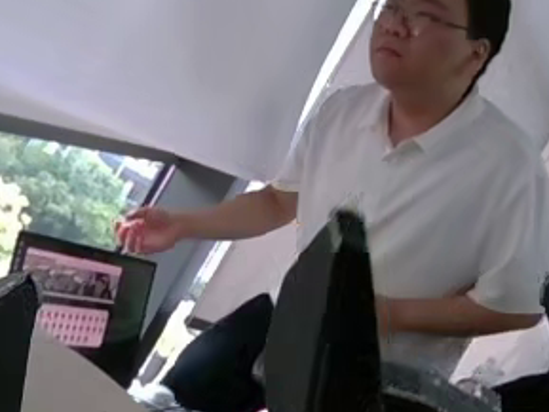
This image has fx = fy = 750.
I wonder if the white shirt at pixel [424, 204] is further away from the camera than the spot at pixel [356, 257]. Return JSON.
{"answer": true}
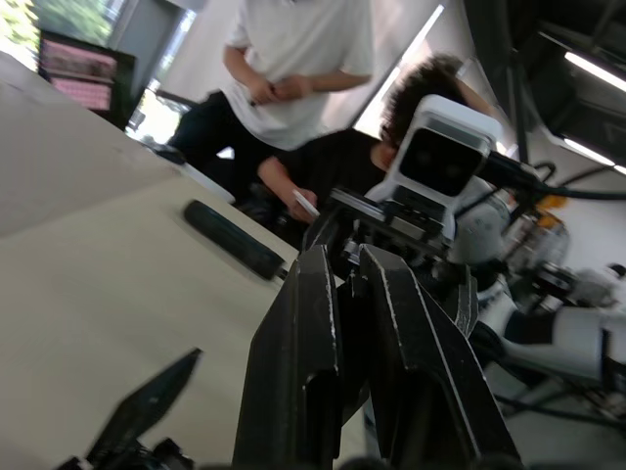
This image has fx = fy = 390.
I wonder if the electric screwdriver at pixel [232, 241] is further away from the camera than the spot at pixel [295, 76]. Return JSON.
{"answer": false}
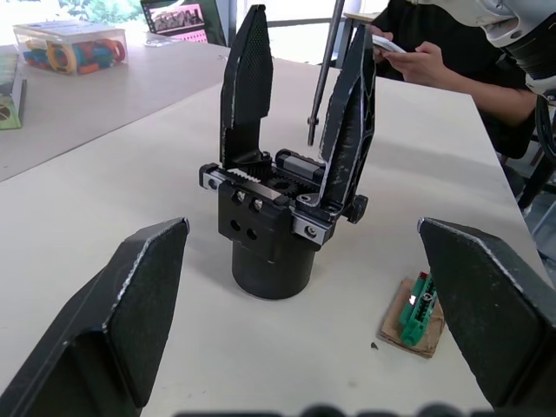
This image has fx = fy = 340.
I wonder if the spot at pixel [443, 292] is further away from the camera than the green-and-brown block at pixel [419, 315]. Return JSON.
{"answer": false}
